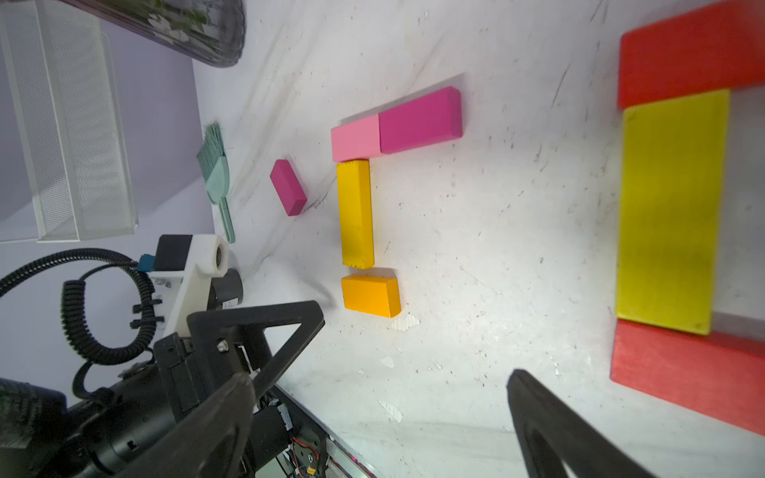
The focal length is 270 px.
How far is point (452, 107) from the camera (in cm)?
17.0
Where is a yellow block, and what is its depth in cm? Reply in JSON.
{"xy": [673, 130], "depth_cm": 10.8}
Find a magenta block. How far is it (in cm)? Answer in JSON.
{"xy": [426, 122], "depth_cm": 18.1}
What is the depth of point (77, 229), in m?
0.357
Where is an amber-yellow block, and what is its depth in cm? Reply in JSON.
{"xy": [370, 294], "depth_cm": 23.9}
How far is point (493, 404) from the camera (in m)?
0.190
